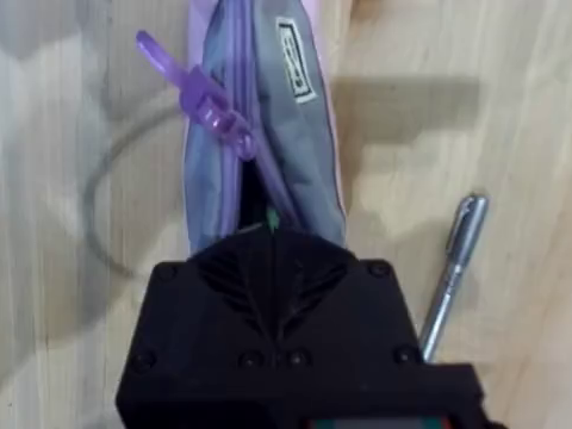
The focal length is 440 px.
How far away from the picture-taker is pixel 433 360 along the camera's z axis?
1.015 ft

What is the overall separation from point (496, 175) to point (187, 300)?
21.8cm

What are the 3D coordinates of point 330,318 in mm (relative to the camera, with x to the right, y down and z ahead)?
(13, 30, 126)

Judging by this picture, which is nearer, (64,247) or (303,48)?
(303,48)

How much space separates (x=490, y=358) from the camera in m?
0.31

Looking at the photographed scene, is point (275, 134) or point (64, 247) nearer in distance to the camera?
point (275, 134)

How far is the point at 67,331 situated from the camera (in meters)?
0.31

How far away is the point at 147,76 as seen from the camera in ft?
0.85

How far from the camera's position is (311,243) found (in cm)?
16.4

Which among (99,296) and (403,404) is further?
(99,296)

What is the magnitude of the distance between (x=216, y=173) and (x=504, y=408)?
27.6 cm

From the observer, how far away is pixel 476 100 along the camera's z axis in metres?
0.26

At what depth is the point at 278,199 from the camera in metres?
0.20

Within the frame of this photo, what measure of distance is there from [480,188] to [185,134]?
187mm

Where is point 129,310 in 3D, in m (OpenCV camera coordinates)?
(-0.111, 0.068, 0.305)

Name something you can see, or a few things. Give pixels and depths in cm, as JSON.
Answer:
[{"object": "bag", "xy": [293, 142], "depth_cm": 19.8}, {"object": "silver pen", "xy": [453, 274], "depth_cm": 28.4}]

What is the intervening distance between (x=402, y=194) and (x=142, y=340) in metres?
0.20

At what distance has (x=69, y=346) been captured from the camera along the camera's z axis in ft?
1.03
